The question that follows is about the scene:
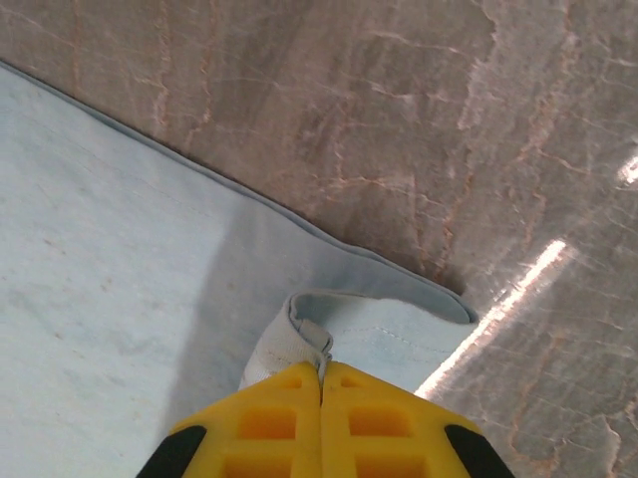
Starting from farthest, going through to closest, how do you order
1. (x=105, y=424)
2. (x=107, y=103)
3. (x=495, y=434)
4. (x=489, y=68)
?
(x=105, y=424), (x=495, y=434), (x=107, y=103), (x=489, y=68)

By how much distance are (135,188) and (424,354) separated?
128mm

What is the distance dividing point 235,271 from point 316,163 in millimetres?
55

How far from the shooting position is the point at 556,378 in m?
0.15

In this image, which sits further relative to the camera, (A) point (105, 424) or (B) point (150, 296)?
(A) point (105, 424)

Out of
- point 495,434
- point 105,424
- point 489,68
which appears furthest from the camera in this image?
point 105,424

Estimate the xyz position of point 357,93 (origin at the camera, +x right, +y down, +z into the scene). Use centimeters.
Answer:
(1.1, -4.5, 12.3)

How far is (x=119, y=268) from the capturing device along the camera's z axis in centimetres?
16.3

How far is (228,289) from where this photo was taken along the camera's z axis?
15.8cm

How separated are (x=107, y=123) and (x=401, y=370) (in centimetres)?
14.6

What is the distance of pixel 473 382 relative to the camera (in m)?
0.16

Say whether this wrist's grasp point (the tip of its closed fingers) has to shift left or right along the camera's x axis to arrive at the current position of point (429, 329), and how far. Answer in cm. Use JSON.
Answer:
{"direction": "right", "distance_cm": 3.9}

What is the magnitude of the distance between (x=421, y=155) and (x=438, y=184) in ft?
0.04

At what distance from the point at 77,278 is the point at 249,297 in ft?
0.26

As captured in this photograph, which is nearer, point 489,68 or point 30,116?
point 489,68

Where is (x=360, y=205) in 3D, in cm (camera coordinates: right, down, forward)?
(1.3, -1.1, 13.6)

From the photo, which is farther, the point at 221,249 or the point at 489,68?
the point at 221,249

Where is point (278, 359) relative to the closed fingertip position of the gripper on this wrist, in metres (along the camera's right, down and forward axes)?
(-0.012, -0.002, 0.012)

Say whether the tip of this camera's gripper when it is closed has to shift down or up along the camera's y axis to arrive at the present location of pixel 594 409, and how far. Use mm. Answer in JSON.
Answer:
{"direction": "down", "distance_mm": 34}

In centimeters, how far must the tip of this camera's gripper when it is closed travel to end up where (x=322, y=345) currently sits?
1.2

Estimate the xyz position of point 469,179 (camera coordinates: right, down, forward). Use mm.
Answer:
(48, -18, 127)

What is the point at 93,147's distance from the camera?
14.4cm

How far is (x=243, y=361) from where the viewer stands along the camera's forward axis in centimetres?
17.1

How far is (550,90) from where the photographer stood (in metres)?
0.11

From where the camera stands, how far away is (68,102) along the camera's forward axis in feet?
0.46

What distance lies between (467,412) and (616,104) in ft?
0.41

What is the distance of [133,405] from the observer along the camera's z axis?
19.3 centimetres
